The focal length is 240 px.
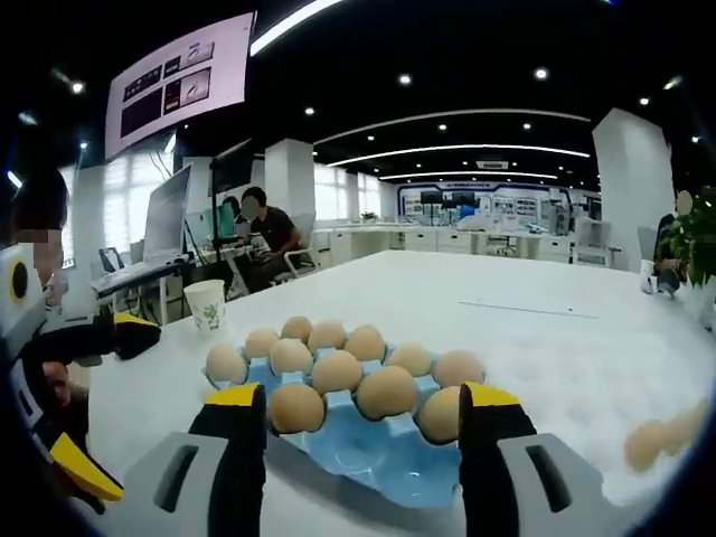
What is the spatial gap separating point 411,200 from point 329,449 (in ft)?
20.723

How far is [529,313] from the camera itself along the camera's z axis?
1.115 feet

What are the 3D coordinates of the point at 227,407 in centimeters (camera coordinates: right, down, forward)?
(-5.7, 5.5, 7.7)

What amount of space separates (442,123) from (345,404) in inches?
193.39

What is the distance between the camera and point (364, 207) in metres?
6.062

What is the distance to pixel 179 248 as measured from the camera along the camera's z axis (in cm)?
44.2

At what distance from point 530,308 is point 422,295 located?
0.748 feet

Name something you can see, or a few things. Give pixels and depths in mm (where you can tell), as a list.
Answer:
- tray (369, 450): 120 mm
- paper cup (206, 304): 300 mm
- person (264, 224)
- egg (441, 414): 126 mm

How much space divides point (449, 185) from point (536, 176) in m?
2.486

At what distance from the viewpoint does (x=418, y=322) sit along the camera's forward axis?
1.173 feet

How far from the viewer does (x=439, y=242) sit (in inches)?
101.68

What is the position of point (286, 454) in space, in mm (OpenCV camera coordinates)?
(-56, 133, 134)

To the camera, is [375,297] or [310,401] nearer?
[310,401]

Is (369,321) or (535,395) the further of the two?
(369,321)

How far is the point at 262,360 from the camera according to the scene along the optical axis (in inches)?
7.90

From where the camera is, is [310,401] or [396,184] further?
[396,184]

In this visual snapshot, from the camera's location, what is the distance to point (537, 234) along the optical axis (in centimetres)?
211.3

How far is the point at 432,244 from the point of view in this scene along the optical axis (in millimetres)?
2633
